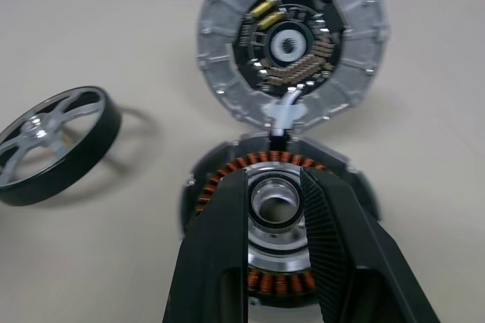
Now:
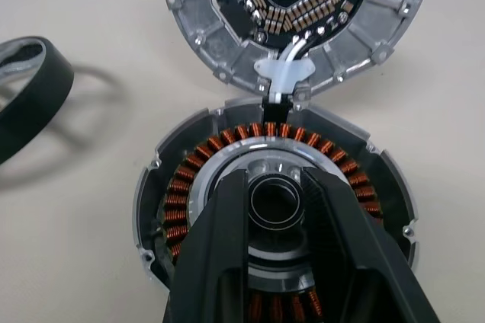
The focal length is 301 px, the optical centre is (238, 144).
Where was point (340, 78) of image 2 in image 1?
[326, 117]
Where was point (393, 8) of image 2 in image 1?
[361, 68]
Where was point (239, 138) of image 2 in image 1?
[250, 163]
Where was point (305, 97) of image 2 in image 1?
[300, 132]
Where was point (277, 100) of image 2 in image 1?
[280, 134]
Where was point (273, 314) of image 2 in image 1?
[279, 286]
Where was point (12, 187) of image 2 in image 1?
[74, 202]
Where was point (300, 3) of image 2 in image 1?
[295, 64]
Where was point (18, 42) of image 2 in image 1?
[79, 90]
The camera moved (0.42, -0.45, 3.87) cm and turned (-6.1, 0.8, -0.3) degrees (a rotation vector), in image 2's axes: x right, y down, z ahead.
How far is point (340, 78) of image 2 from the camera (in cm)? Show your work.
In image 1: (326, 117)
Lens distortion: small
Corrected for the turn = (326, 117) rotated by (6.1, -0.8, 0.3) degrees = (323, 85)
Parallax in x = 323 − 340 = -17 px
Pixels from centre = 323 − 238 = 85 px
Depth = (focal length × move right − pixels from centre × move ahead) / parallax = (301 × 0.42 − 85 × 3.87) / (-17) = (126.42 − 328.95) / (-17) = -202.53 / (-17) = 11.9 cm
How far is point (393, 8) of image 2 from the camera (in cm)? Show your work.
In image 1: (361, 68)
Lens distortion: small
Corrected for the turn = (361, 68) rotated by (6.1, -0.8, 0.3) degrees = (361, 34)
Parallax in x = 361 − 393 = -32 px
Pixels from centre = 361 − 238 = 123 px
Depth = (focal length × move right − pixels from centre × move ahead) / parallax = (301 × 0.42 − 123 × 3.87) / (-32) = (126.42 − 476.01) / (-32) = -349.59 / (-32) = 10.9 cm
